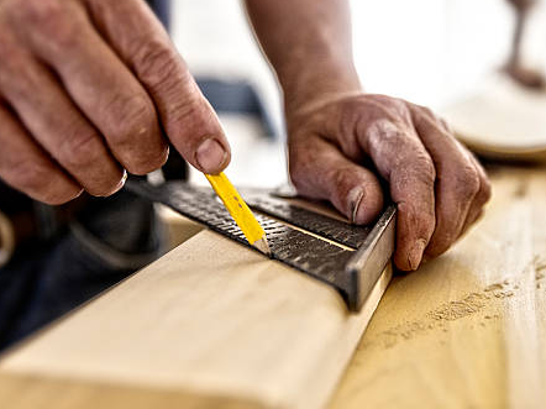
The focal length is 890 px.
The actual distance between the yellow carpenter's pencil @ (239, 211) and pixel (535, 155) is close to 382 mm.
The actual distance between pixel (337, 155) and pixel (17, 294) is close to 276 mm.
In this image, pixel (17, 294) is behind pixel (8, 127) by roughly 255 mm.
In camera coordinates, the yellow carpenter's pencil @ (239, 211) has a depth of 388 mm.
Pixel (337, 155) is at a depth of 464 mm.
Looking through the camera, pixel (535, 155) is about 706 mm away.
